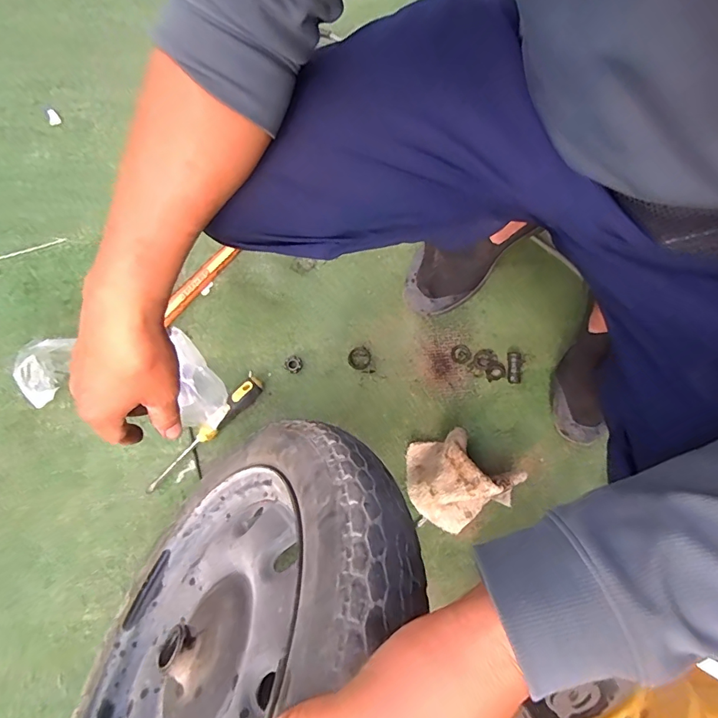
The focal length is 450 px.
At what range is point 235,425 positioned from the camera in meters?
0.63

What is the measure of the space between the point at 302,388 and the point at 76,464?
33.5 cm

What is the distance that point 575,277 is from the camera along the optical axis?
676 mm

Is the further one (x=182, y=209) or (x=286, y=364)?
(x=286, y=364)

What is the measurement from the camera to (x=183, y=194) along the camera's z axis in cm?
29.2

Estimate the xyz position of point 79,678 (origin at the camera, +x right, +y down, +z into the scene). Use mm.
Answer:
(-348, 397, 557)

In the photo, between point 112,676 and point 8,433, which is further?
point 8,433

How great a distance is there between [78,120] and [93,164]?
82 mm

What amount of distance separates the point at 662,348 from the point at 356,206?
0.28 m

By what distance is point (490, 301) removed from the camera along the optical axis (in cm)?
67.6

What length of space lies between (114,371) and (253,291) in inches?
14.64

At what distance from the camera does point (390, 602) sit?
0.875ft

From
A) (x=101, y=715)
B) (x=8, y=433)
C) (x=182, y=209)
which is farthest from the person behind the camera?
(x=8, y=433)

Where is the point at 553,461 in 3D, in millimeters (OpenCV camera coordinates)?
(275, 145, 633)

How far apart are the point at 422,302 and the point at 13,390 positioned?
60.8cm

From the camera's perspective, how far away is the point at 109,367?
0.32m

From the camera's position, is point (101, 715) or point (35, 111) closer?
point (101, 715)

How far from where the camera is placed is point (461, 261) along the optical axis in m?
0.63

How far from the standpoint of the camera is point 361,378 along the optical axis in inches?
25.98

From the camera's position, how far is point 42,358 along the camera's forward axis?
0.62m

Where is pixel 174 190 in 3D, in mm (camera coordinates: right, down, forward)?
(-119, -109, 289)

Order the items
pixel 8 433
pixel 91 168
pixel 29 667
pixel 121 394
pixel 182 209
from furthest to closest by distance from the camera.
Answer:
1. pixel 91 168
2. pixel 8 433
3. pixel 29 667
4. pixel 121 394
5. pixel 182 209

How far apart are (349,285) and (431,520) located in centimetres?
36.1
